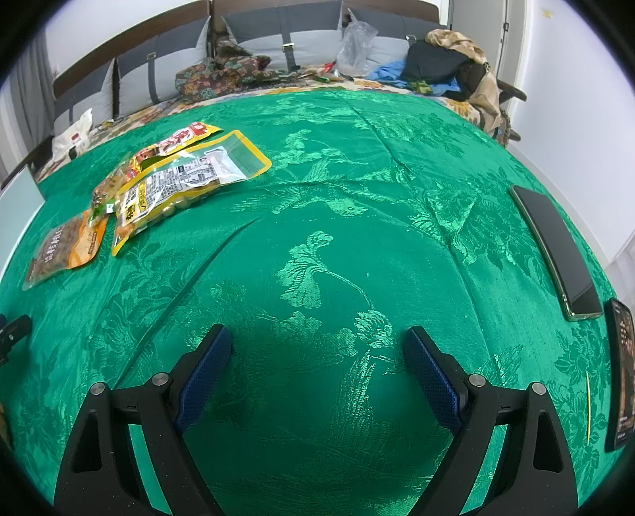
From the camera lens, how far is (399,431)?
0.093 meters

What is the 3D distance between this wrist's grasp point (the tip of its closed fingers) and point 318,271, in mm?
39

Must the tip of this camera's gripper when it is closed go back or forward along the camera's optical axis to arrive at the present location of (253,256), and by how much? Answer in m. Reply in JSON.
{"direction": "forward", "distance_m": 0.026}

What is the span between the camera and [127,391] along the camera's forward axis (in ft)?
0.199

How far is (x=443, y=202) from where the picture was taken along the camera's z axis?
0.629 ft

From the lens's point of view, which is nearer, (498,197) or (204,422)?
(204,422)

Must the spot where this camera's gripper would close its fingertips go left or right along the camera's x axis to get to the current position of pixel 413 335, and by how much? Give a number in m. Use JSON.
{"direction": "right", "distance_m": 0.046}

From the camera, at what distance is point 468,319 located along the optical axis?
12.6cm

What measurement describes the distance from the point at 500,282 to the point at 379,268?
0.308 ft

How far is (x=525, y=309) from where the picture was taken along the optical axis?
12.6cm

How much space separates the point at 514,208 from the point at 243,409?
0.293 m

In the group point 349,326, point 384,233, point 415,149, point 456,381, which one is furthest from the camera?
point 415,149

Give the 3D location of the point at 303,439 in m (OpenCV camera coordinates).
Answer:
(-0.005, 0.078, 0.093)

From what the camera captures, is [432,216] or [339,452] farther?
[432,216]

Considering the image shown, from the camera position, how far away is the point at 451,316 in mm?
128

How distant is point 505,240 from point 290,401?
20.4 centimetres

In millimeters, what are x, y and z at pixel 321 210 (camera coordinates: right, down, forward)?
(5, -42, 181)

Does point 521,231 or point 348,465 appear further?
point 521,231

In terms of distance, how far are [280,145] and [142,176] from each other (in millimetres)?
154

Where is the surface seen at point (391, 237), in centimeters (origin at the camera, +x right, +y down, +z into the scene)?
(5.3, -2.0, 16.5)

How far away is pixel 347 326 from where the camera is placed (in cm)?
12.7

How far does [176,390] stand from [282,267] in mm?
99

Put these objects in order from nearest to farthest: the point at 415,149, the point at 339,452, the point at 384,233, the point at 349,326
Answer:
the point at 339,452
the point at 349,326
the point at 384,233
the point at 415,149

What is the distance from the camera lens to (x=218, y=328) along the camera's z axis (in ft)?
0.358

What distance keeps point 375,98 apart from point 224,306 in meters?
0.474

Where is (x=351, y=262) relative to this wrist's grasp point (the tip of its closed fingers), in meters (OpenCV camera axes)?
(0.022, -0.039, 0.023)

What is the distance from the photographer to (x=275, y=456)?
0.286 ft
